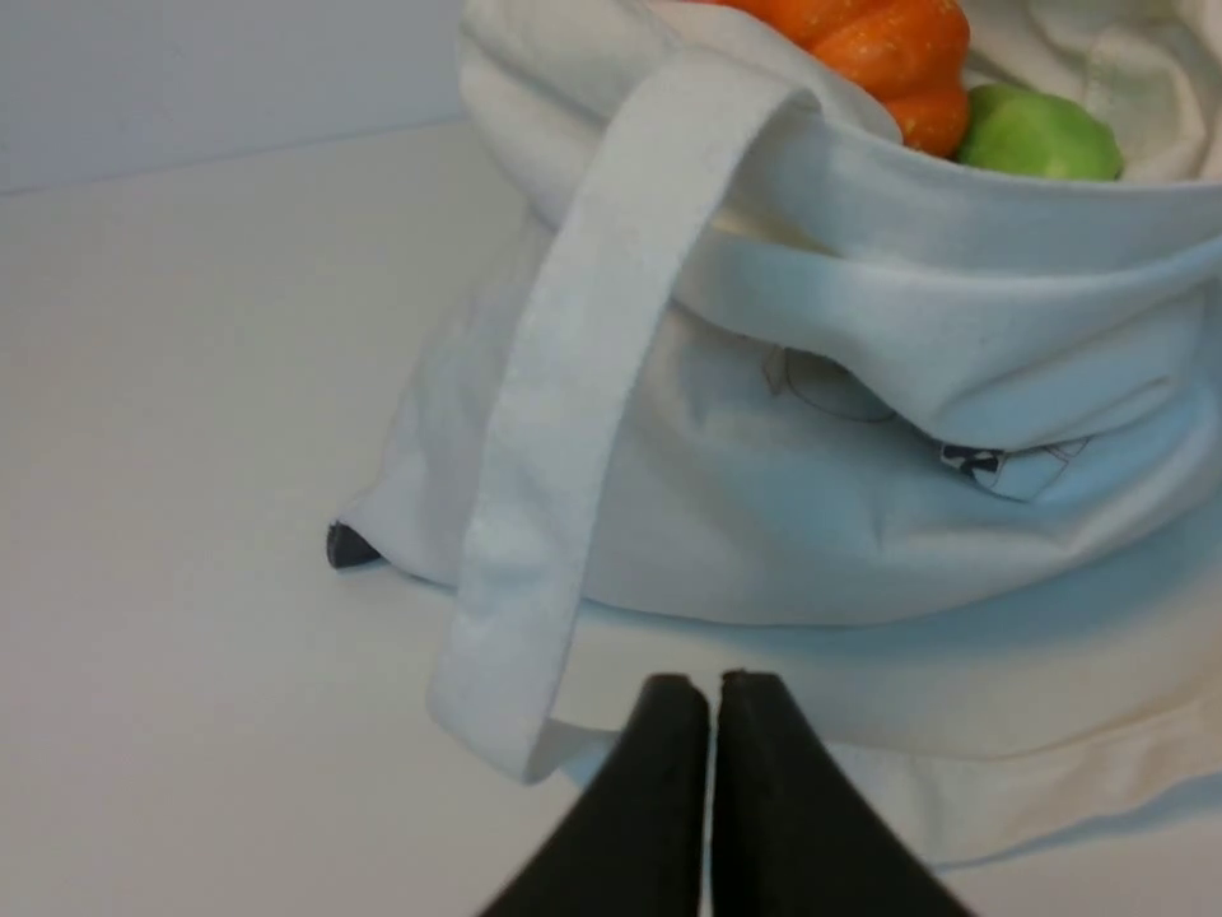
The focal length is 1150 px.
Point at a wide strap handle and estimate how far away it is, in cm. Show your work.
Position in the image: (696, 112)
Edge pixels: (489, 760), (719, 54)
Span in the image = sqrt((719 - 489)**2 + (760 - 54)**2) = 743 px
True span ~ 12.4 cm
Depth = focal length * true span / span in the image = 1150 * 12.4 / 743 = 19.2 cm
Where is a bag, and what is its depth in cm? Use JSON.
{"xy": [718, 373], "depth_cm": 26.0}
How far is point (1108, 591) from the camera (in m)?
0.307
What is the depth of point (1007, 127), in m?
0.283
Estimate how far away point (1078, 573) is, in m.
0.312
